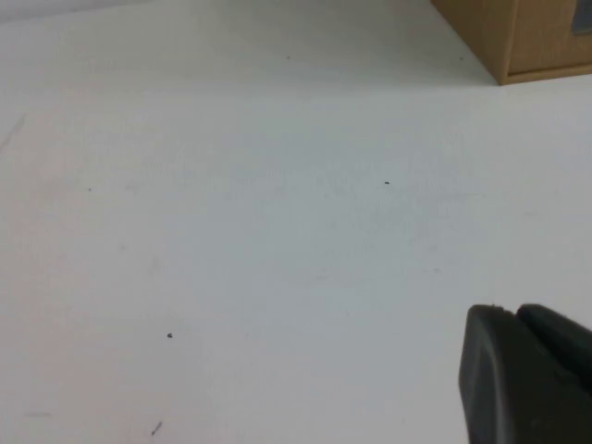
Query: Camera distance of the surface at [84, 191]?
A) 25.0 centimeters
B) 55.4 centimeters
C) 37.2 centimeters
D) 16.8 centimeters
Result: C)
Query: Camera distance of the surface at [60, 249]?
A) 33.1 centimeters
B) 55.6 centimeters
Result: A)
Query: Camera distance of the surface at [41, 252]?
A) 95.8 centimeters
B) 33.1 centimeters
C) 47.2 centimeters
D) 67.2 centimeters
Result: B)
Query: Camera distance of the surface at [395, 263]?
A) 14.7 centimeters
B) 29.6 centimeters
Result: B)
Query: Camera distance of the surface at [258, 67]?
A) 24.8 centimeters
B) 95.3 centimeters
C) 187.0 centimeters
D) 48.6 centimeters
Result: D)
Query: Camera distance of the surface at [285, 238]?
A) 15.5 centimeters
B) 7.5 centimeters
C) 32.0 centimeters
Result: C)
